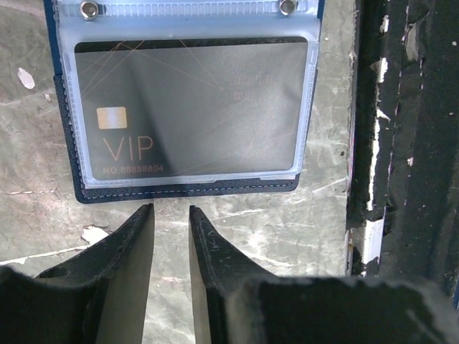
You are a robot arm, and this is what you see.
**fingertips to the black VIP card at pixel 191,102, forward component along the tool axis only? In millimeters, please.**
22

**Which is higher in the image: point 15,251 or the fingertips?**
the fingertips

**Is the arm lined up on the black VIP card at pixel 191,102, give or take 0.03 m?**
no

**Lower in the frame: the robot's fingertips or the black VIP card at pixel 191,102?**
the robot's fingertips

